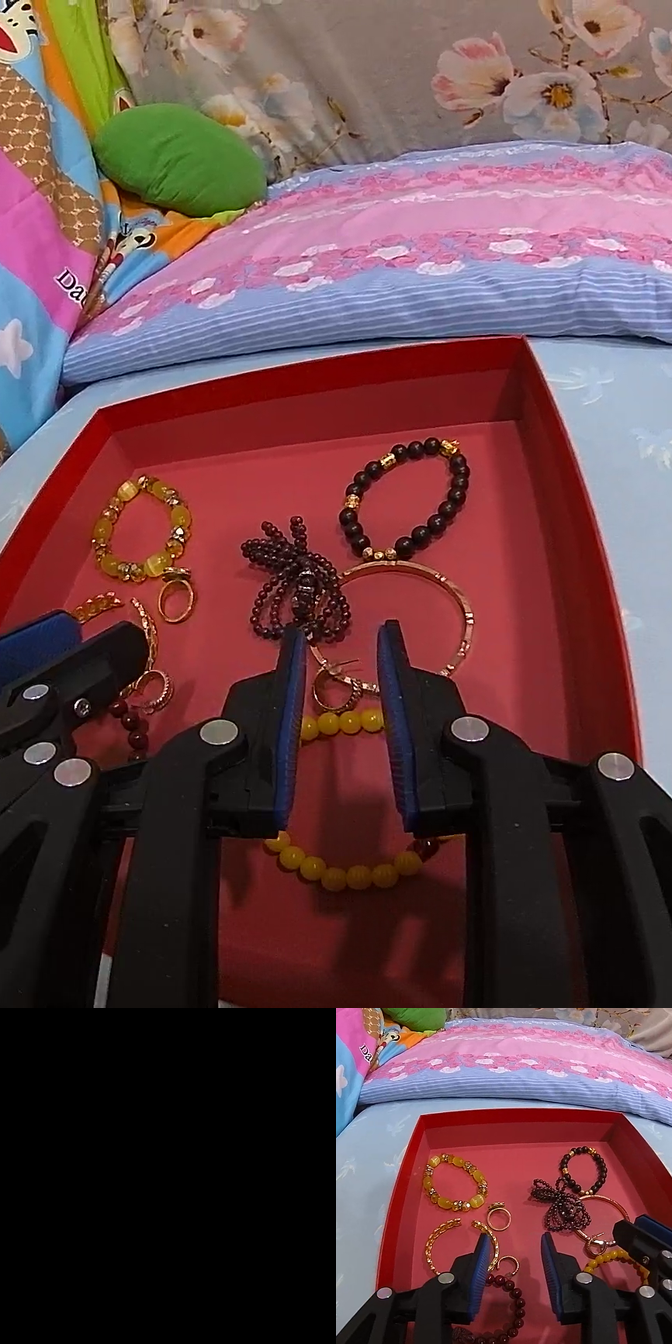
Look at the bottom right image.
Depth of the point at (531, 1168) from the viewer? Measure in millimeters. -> 223 mm
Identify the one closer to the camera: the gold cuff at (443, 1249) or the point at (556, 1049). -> the gold cuff at (443, 1249)
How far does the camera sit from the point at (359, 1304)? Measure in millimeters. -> 121 mm
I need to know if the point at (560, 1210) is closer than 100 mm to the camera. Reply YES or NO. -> NO
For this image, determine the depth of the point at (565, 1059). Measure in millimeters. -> 425 mm
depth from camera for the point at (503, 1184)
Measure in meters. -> 0.208 m
